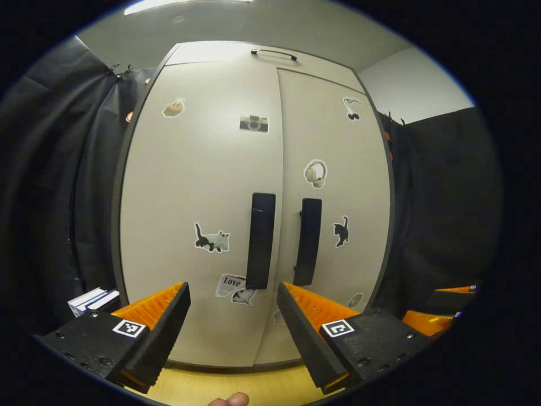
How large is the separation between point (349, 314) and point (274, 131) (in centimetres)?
24.0

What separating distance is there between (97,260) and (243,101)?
0.76m

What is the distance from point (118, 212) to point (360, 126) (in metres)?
0.42

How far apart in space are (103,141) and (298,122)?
0.70 m

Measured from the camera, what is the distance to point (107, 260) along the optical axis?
44.4cm

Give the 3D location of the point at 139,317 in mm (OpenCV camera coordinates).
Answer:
(-71, 77, 62)

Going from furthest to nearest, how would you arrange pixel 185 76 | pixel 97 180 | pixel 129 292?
pixel 97 180, pixel 185 76, pixel 129 292

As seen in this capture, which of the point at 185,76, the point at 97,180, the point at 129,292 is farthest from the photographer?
the point at 97,180

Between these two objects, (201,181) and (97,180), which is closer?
(201,181)

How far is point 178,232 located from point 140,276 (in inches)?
3.63

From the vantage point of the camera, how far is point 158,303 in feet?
0.29

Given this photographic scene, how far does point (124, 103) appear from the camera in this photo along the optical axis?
1.471 ft

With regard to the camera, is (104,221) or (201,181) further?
(104,221)

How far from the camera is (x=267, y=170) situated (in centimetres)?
21.9

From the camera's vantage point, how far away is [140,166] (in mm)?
184

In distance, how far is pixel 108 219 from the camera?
1.491ft

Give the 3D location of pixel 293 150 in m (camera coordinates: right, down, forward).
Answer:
(0.034, -0.080, 0.233)

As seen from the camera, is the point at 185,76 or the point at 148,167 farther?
the point at 185,76

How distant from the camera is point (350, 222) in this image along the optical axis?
0.25 metres

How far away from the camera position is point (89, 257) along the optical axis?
379 mm

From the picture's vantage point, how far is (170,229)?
0.19 metres

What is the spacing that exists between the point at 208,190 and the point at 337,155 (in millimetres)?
194

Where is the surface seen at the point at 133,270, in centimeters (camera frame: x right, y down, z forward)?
(-17.4, 10.3, 16.9)
